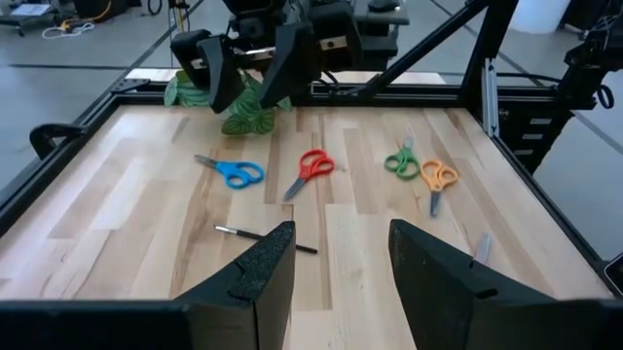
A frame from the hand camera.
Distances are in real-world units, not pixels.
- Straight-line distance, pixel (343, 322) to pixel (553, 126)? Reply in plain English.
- It comes to 67.5 cm.
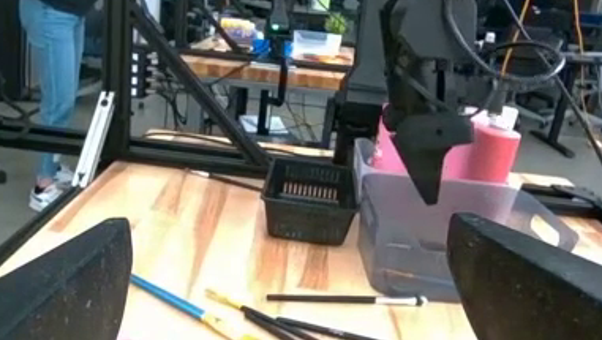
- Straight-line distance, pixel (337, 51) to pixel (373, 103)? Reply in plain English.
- It comes to 128.2 cm.
